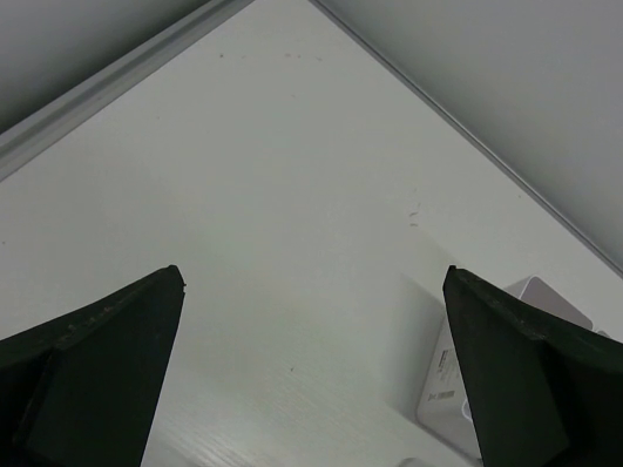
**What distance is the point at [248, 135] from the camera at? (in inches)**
21.3 inches

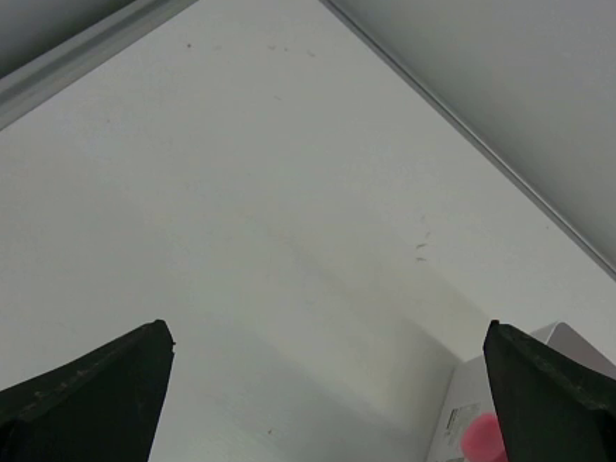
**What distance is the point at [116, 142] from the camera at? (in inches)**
19.1 inches

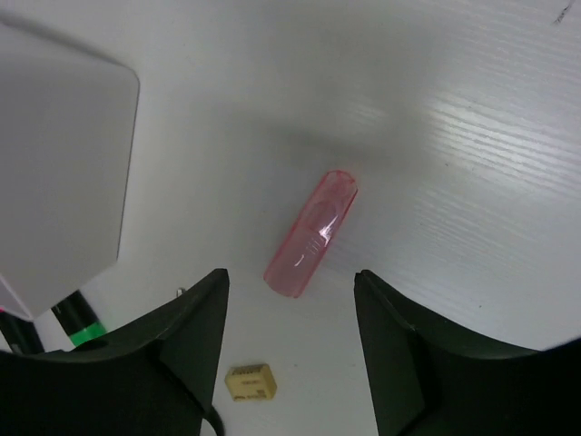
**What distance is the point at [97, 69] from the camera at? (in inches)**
7.2 inches

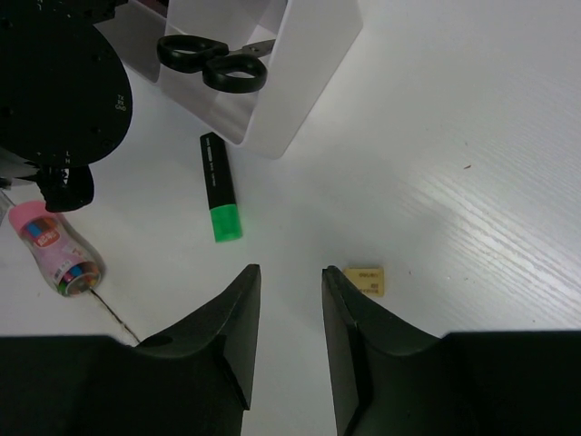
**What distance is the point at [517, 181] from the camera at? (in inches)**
10.2 inches

